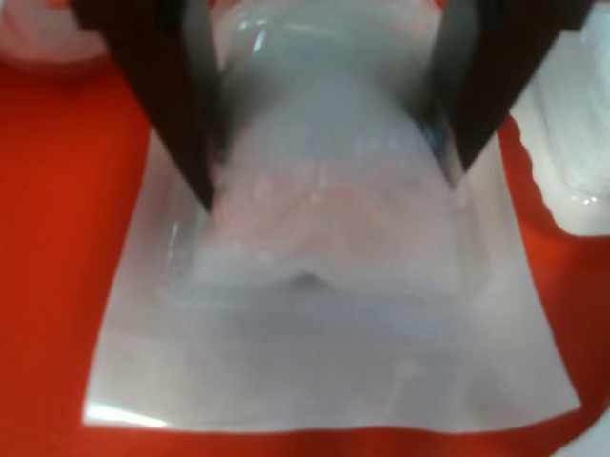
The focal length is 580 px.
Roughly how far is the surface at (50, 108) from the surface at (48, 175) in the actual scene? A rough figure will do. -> 2 cm.
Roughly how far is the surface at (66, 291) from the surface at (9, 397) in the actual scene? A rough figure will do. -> 2 cm.
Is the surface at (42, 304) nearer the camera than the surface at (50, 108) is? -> Yes.
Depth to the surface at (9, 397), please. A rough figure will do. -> 9 cm.
